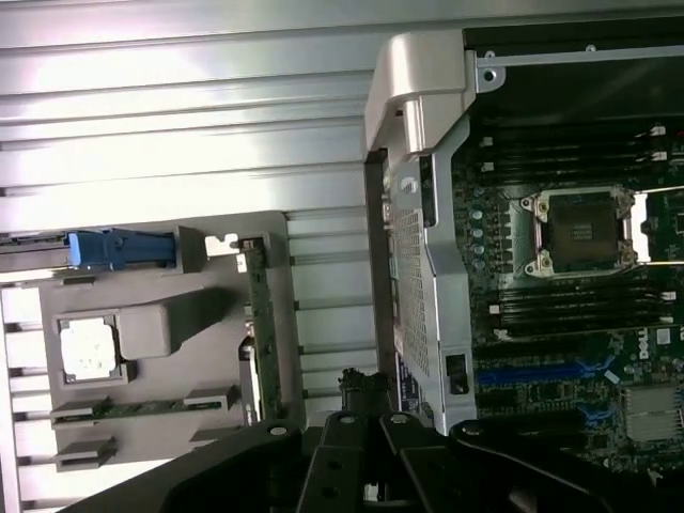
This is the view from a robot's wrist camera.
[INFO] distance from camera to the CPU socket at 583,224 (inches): 14
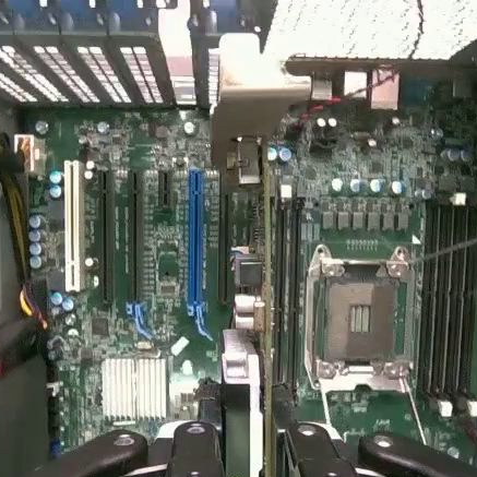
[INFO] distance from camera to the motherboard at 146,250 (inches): 12
